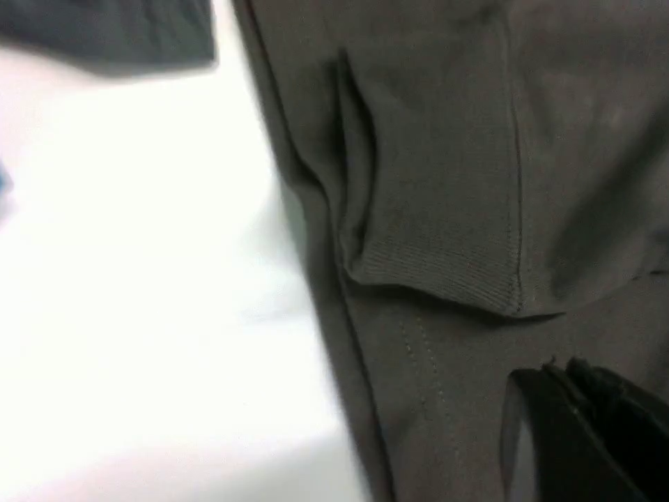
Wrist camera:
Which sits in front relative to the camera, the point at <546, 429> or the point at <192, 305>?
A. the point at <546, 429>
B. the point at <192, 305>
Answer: A.
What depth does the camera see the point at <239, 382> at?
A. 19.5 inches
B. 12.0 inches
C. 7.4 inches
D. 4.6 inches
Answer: C.
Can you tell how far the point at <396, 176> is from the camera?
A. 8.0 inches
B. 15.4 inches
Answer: A.
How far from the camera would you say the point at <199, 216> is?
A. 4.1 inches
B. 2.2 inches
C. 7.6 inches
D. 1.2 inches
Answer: C.
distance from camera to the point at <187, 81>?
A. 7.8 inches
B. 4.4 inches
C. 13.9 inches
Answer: A.
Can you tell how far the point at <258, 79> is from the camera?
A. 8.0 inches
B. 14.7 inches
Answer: A.
